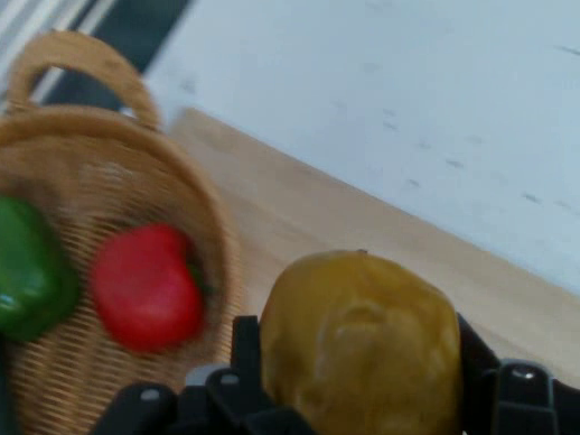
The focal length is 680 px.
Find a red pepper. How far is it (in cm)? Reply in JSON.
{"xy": [146, 285], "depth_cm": 39.2}
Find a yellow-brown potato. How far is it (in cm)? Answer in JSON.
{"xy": [362, 351], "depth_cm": 14.9}
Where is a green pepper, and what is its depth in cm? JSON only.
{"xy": [10, 265], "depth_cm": 43.4}
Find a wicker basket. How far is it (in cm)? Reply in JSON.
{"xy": [77, 58], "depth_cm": 41.3}
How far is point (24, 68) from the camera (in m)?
0.435
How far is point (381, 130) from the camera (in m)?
0.496
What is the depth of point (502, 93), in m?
0.488
